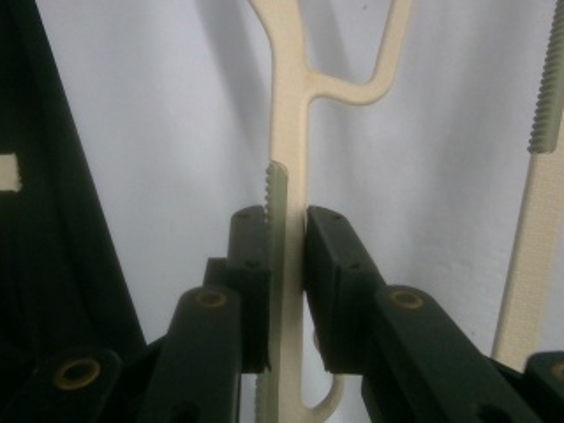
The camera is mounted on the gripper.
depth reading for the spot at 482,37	6 inches
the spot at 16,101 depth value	8 inches
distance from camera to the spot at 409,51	6 inches
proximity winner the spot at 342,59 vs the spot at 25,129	the spot at 342,59
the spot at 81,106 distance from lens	6 inches
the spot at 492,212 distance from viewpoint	6 inches
